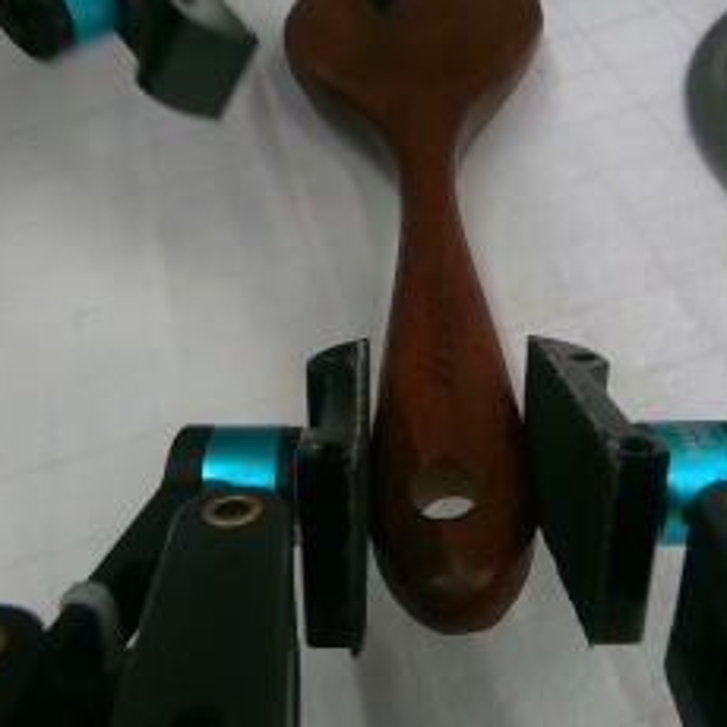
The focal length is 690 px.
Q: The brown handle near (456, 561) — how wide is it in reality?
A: 0.017 metres.
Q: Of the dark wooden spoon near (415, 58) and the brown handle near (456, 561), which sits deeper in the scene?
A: The dark wooden spoon.
